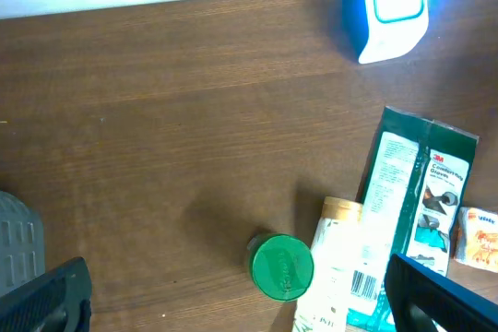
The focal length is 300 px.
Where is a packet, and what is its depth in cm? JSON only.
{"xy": [480, 245], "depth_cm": 38.7}
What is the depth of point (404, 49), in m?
0.44
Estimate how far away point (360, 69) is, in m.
0.45
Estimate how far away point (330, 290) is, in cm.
35.9
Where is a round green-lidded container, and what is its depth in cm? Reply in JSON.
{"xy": [280, 266], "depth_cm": 30.8}
